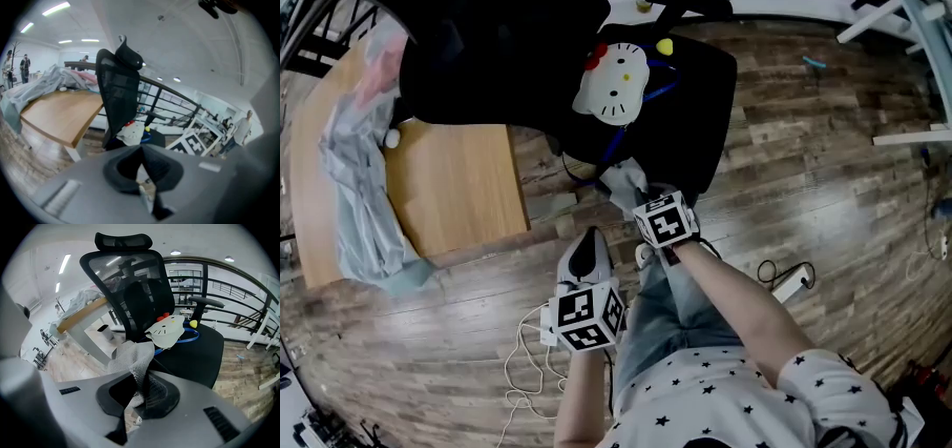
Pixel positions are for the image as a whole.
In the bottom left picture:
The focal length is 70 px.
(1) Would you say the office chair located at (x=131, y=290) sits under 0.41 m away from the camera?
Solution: yes
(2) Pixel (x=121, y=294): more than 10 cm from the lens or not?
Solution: yes
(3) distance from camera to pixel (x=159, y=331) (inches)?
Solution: around 12.1 in
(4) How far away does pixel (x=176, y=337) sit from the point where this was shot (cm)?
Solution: around 32.1 cm
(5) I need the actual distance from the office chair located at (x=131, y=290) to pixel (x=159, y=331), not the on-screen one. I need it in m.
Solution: around 0.247 m
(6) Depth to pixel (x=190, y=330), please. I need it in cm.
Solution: around 37.1 cm
